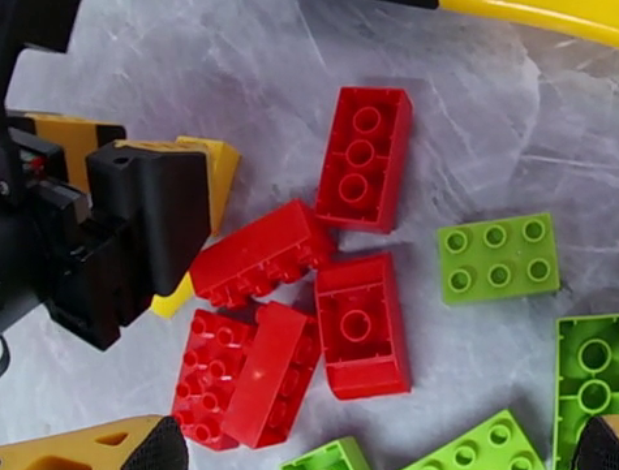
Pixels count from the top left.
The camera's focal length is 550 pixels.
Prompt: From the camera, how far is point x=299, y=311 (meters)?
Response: It's about 0.229 m away.

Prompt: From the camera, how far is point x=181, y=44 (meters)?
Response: It's about 0.334 m away.

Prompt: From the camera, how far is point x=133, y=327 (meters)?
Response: It's about 0.297 m away.

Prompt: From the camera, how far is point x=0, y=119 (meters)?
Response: It's about 0.156 m away.

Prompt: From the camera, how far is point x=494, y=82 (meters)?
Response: It's about 0.247 m away.

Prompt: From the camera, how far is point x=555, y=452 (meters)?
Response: It's about 0.182 m away.

